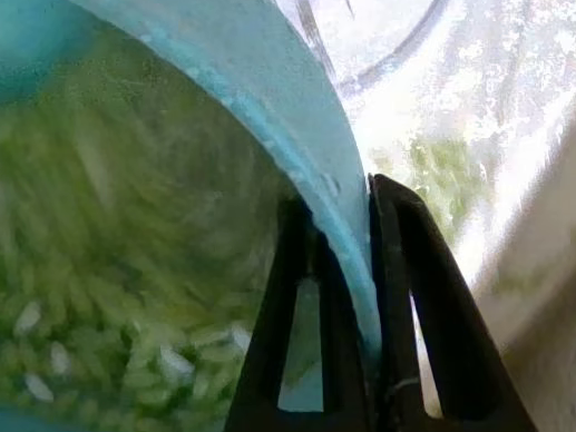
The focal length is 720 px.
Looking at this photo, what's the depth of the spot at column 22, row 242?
About 166 millimetres
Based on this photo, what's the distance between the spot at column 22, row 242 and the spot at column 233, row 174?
About 56 millimetres
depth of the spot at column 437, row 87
About 327 millimetres
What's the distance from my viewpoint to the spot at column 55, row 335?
About 170 millimetres
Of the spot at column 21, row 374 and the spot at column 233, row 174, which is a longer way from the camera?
The spot at column 21, row 374
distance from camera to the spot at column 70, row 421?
About 175 millimetres
